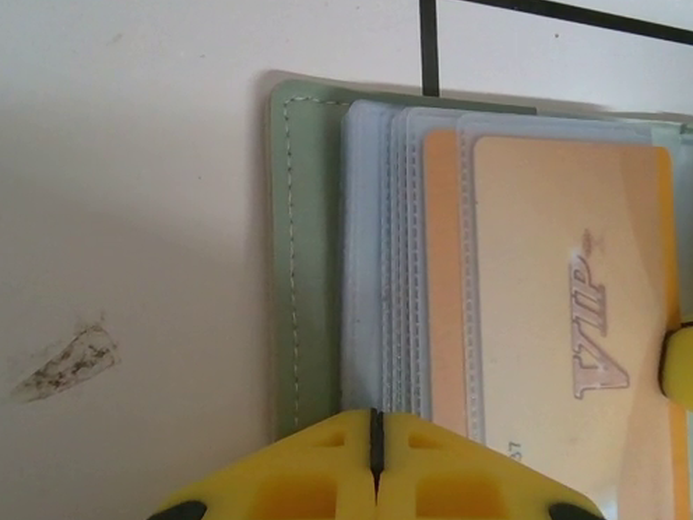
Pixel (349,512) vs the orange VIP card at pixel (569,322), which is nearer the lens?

Going with pixel (349,512).

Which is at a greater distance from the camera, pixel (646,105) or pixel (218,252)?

Pixel (646,105) is farther.

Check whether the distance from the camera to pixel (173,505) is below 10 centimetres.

yes

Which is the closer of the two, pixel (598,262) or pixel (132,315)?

Pixel (132,315) is the nearer one.

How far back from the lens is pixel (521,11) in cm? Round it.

Estimated at 12 centimetres.

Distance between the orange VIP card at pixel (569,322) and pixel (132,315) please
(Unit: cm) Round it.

Best guess: 8 centimetres.

